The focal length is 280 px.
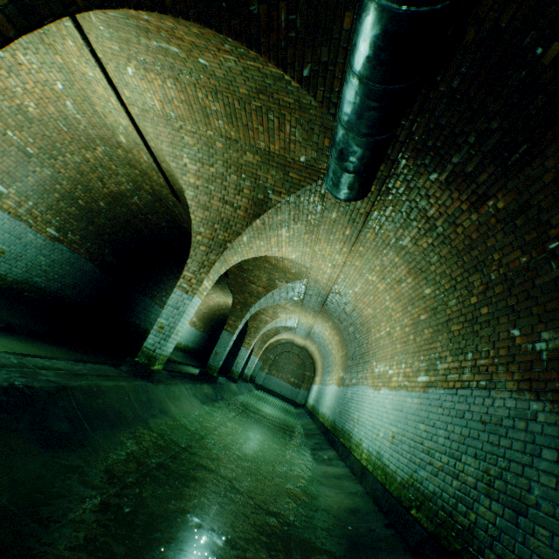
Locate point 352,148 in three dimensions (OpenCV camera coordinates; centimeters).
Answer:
(75, -136, 289)

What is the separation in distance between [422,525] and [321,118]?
526cm

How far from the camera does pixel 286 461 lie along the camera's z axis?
593 cm

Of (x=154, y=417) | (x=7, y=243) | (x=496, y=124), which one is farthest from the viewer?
(x=7, y=243)

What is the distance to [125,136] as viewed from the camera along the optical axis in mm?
6129

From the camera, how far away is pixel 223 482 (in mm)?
3811

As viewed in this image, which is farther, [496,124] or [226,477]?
[226,477]

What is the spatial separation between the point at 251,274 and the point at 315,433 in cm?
633

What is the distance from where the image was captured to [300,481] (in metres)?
4.87

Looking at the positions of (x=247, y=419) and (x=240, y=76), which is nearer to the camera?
(x=240, y=76)

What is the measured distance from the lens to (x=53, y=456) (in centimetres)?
237

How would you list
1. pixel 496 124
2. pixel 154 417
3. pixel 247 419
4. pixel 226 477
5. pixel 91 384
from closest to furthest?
pixel 496 124 → pixel 91 384 → pixel 226 477 → pixel 154 417 → pixel 247 419

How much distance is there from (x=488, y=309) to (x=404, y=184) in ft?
6.76

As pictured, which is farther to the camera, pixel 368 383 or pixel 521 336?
pixel 368 383

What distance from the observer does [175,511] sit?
2725mm

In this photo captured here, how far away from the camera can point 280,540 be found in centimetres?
308

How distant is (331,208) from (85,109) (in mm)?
5549

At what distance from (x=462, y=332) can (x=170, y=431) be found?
4.57m

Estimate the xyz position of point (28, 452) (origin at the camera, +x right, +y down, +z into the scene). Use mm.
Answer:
(-2011, 1381, 2238)

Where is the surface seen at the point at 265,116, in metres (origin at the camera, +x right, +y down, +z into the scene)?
(-0.20, -2.46, 4.23)

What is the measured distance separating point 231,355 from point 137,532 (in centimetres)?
2355

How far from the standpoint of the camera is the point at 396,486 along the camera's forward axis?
4.23 meters

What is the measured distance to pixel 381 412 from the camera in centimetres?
598
